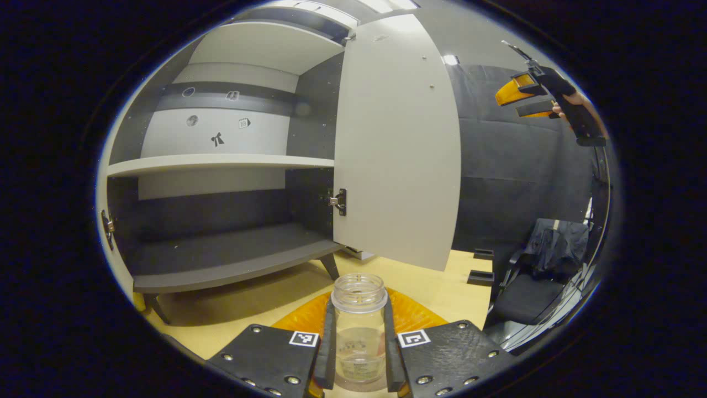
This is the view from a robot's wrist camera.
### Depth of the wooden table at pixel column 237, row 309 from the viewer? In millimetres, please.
Estimated at 272mm.

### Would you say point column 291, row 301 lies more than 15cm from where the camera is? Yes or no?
yes

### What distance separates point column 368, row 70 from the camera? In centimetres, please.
Roughly 29.6cm from the viewpoint.

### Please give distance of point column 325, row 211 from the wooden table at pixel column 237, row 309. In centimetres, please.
The distance is about 36.4cm.

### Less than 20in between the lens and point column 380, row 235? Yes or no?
yes

